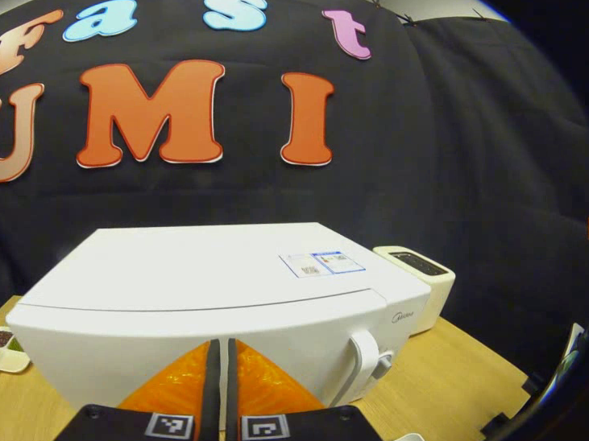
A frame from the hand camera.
Please identify which of the surface at (347, 114) and the white handle at (365, 360) is nearest the camera. Tell me briefly.
=> Closer: the white handle at (365, 360)
Using depth, how far is the white handle at (365, 360) from the surface at (157, 282)? Tell me briefly.
=> Roughly 20.3 centimeters in a straight line.
Camera-to-surface at (250, 274) range? Answer in a sentence.
=> It's about 24.2 centimeters away.
Pick the farther one: the surface at (157, 282) or the surface at (251, 94). Answer in a sentence.
=> The farther one is the surface at (251, 94).
Based on this photo, what's the distance between the surface at (347, 114) and the surface at (250, 274)? Answer in a sentence.
=> They're about 69.2 centimeters apart.
